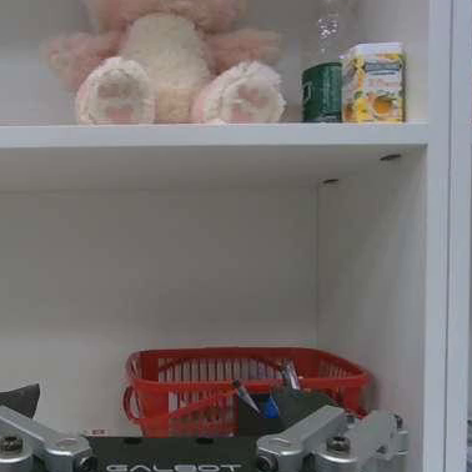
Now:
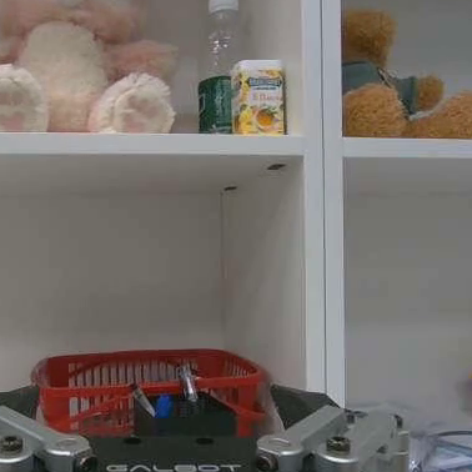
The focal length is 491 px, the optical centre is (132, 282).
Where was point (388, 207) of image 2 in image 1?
out of view
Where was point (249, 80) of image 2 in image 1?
[365, 65]
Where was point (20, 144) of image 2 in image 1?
[130, 136]
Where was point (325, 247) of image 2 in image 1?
[449, 243]
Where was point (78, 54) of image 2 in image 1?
[180, 45]
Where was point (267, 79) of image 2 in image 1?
[386, 63]
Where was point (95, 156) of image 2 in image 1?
[204, 148]
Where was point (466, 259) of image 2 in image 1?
out of view
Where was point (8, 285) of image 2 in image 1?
[99, 278]
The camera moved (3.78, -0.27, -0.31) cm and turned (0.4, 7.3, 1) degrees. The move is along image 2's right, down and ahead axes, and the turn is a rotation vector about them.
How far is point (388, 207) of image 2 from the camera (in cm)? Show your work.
Same point in image 1: out of view, so can't triangulate
Depth by eye ≈ 70.8 cm
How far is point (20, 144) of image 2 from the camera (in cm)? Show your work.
Same point in image 1: (130, 136)
Lens distortion: small
With the camera's turn undone = (130, 136) rotated by (-0.4, -7.3, -1) degrees = (65, 139)
Shift in x = 65 − 20 = 45 px
Pixels from centre = 65 − 132 = -67 px
Depth = (focal length × move right − pixels from centre × move ahead) ÷ shift = (491 × 3.78 − (-67) × (-0.31)) ÷ 45 = (1855.98 − 20.77) ÷ 45 = 1835.21 ÷ 45 = 40.8 cm
